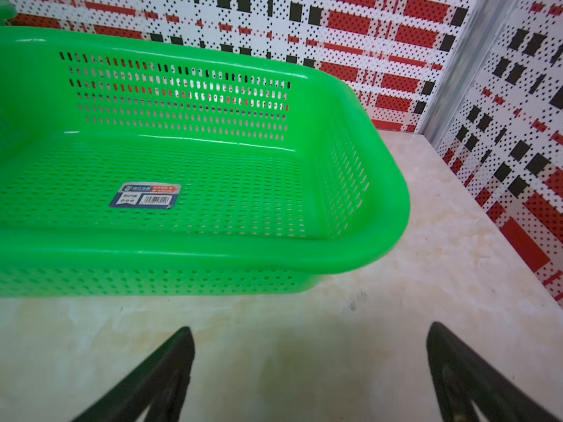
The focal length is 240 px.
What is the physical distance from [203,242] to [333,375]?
0.123 m

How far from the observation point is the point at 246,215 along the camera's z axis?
0.237 m

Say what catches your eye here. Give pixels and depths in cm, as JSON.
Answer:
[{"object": "table", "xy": [294, 310], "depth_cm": 18.3}]

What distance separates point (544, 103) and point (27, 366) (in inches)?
20.23

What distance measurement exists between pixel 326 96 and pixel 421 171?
0.614 ft

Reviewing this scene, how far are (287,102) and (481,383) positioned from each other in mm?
284

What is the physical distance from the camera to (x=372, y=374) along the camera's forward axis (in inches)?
6.14

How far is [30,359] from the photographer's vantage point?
0.514ft

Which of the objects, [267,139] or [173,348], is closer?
[173,348]

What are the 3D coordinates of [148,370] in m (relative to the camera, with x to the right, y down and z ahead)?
(-0.040, 0.046, 0.078)

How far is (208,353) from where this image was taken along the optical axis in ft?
0.529

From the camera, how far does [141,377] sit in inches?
2.97

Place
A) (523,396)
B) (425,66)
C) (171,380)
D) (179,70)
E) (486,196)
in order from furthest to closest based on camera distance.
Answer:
1. (425,66)
2. (486,196)
3. (179,70)
4. (171,380)
5. (523,396)

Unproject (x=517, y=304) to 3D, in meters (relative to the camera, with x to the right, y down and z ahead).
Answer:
(0.215, 0.080, 0.195)

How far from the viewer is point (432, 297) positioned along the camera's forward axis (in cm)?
19.6

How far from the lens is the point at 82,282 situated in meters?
0.162

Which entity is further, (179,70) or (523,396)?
(179,70)

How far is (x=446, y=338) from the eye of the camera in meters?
0.082
